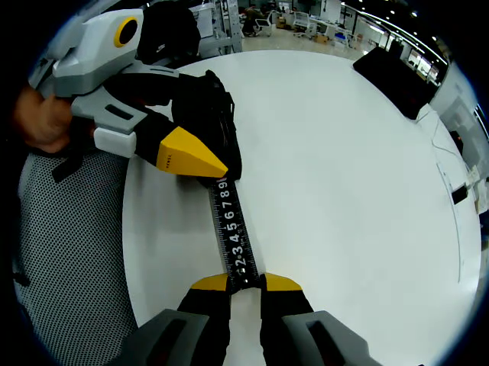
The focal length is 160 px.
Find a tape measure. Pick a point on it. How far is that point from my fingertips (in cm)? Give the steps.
Where the fingertips would meet: at (251, 267), depth ≈ 12.5 cm
Tape measure: at (231, 232), depth ≈ 11.7 cm
Ahead = object depth - fingertip depth = 11.7 - 12.5 = -0.8 cm
Right of the fingertips ≈ -1.5 cm
Down from the fingertips ≈ -3.2 cm
Total distance = √(ahead² + right² + down²) = √((-0.8)² + (-1.5)² + (-3.2)²) = 3.6 cm
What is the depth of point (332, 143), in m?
0.174
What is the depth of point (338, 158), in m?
0.165
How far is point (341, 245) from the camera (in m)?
0.130
